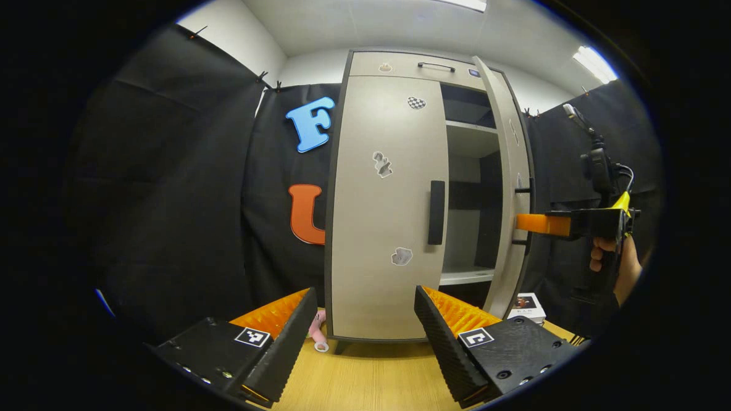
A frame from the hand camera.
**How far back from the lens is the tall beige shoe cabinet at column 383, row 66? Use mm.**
Depth: 417 millimetres.

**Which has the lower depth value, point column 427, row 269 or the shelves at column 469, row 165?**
Point column 427, row 269, by the look of it.

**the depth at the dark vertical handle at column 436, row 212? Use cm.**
I'd say 36.8 centimetres.

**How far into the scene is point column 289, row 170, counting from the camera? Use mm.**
Close to 938 millimetres.

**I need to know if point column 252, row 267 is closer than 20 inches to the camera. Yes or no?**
no

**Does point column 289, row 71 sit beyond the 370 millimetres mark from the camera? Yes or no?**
yes

